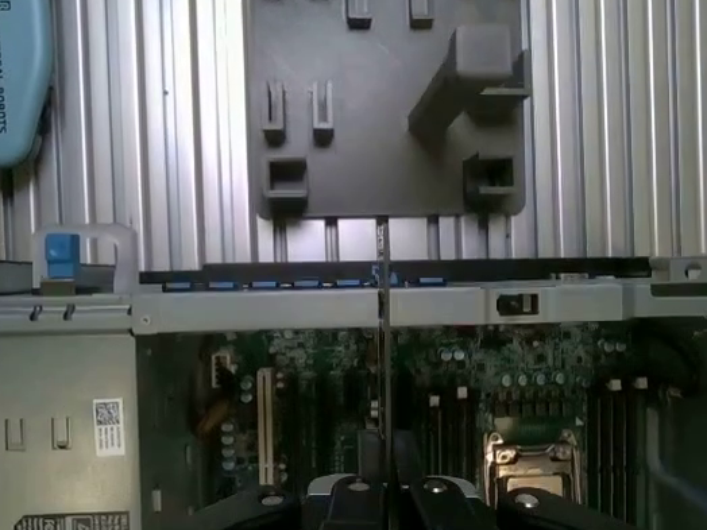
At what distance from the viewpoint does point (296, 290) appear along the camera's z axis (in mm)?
237

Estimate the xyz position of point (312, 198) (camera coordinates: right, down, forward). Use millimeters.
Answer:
(-31, -50, 402)

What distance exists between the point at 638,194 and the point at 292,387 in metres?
0.31

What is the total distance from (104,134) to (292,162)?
14.8cm

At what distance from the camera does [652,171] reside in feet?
1.41

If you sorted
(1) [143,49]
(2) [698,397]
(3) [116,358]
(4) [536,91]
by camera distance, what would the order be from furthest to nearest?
(4) [536,91], (1) [143,49], (2) [698,397], (3) [116,358]

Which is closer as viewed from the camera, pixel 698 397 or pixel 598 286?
pixel 598 286

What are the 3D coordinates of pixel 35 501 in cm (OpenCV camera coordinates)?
(-14.1, 10.5, 22.7)

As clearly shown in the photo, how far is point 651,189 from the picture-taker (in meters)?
0.43

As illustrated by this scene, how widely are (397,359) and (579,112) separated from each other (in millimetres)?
243

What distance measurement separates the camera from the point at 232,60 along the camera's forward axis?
0.40 m

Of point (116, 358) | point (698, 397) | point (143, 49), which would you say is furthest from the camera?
point (143, 49)

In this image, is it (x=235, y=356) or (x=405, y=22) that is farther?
(x=405, y=22)

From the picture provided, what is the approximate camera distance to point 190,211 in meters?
0.40

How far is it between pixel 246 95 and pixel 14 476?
292 millimetres

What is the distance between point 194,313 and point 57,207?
0.748 ft

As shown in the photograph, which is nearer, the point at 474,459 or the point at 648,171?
the point at 474,459

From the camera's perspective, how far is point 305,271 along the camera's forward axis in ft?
1.28

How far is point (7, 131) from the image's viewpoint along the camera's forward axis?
0.35 meters

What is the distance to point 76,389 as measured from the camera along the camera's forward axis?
0.23m

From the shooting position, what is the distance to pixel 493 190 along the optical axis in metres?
0.38

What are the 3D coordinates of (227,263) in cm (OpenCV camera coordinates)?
(-9.3, -0.1, 38.8)

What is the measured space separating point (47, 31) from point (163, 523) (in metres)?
0.33
